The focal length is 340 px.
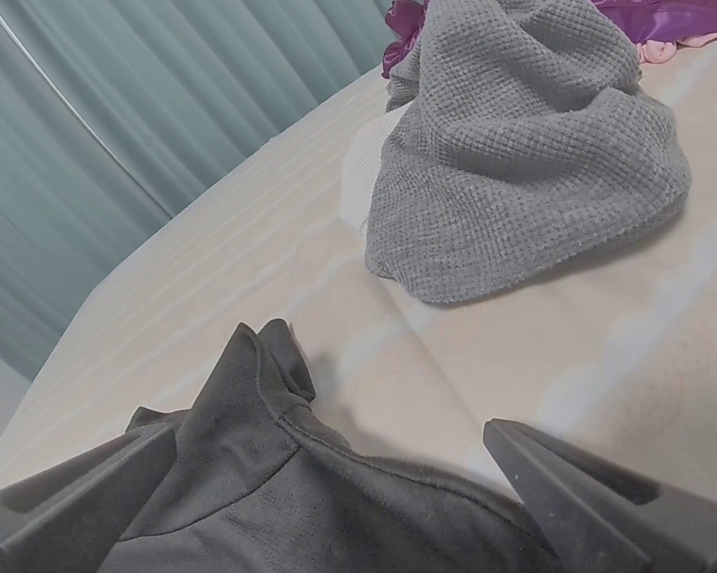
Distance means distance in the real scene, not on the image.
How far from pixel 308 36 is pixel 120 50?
735mm

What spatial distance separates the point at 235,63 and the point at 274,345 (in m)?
1.305

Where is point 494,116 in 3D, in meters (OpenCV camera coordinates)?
(0.061, -0.074, 0.135)

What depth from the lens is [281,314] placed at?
229mm

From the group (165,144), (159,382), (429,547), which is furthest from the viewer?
(165,144)

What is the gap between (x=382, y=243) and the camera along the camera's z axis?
0.174m

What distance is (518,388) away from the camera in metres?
0.113

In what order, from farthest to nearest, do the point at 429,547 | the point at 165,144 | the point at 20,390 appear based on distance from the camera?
the point at 20,390 → the point at 165,144 → the point at 429,547

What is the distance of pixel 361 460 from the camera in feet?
0.384

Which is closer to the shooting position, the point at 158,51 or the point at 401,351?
the point at 401,351

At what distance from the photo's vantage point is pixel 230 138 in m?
1.226

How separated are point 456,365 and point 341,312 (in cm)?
8.1

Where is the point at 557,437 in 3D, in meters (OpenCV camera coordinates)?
(0.062, 0.047, 0.095)

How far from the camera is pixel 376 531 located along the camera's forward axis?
10.0 cm

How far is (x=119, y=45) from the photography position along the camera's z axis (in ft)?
2.958

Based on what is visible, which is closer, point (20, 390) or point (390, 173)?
point (390, 173)

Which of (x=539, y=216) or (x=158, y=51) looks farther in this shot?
(x=158, y=51)

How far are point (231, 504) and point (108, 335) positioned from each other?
1.556 ft

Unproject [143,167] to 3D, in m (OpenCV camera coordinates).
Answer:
(-0.888, -0.491, 1.187)

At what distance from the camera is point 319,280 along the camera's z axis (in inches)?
9.18

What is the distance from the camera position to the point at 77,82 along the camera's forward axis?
3.016 ft

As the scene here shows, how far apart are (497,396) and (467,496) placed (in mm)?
37

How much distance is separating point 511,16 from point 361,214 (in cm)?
14.7
